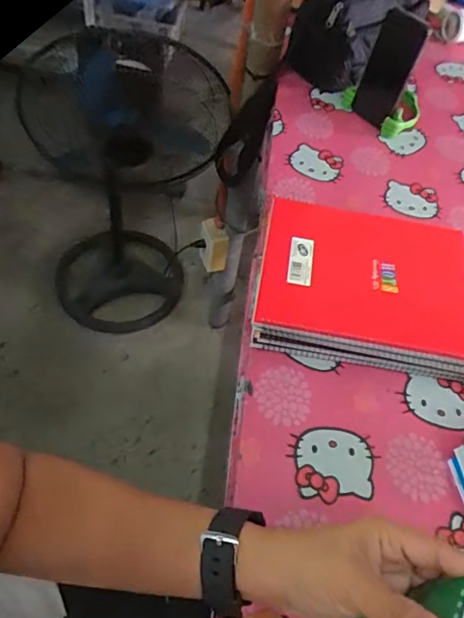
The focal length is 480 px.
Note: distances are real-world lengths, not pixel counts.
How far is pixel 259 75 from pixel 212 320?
2.867 feet

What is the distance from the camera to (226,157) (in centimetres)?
101.9

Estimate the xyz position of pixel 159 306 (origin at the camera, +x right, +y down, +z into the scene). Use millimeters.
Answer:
(-229, -9, 1529)

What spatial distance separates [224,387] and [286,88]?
3.152 feet

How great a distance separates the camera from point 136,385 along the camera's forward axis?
1.62 meters

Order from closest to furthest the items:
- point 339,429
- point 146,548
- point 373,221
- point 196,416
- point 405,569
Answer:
1. point 405,569
2. point 146,548
3. point 339,429
4. point 373,221
5. point 196,416

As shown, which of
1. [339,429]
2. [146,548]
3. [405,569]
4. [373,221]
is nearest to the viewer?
[405,569]

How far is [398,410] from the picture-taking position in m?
0.52

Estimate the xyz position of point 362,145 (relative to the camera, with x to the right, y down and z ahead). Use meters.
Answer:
(0.208, -0.262, 0.770)

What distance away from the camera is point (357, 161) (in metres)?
0.75

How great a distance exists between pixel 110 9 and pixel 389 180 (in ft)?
6.33

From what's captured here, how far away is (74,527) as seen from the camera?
33.2 cm

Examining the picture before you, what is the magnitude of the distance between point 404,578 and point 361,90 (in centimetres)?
73.4

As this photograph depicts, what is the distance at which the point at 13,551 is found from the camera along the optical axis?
0.32 m

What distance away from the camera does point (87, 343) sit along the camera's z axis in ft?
5.34

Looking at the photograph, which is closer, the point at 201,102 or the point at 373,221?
the point at 373,221

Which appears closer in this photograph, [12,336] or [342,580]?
[342,580]

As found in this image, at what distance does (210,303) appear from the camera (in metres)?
1.61

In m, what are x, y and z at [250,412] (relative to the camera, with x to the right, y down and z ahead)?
(0.019, 0.109, 0.507)

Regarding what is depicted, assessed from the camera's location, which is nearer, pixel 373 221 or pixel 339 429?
pixel 339 429

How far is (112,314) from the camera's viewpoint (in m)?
1.51

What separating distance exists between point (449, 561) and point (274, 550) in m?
0.10

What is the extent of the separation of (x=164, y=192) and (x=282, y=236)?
117.4 cm
